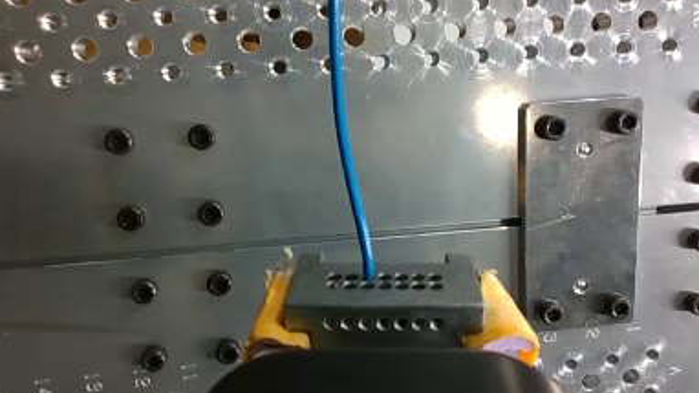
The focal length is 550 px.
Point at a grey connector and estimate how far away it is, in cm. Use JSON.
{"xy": [383, 298], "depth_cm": 11.3}
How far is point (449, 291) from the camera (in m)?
0.115
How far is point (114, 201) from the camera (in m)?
0.218
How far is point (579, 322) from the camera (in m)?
0.247
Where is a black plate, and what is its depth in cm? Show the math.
Pixel: (579, 229)
Endpoints: (580, 99), (580, 326)
Span in the image = 326 − 99 = 227 px
Actual span ≈ 9.9 cm
Distance from the camera = focal length × actual span / span in the image = 550 × 9.9 / 227 = 24.0 cm
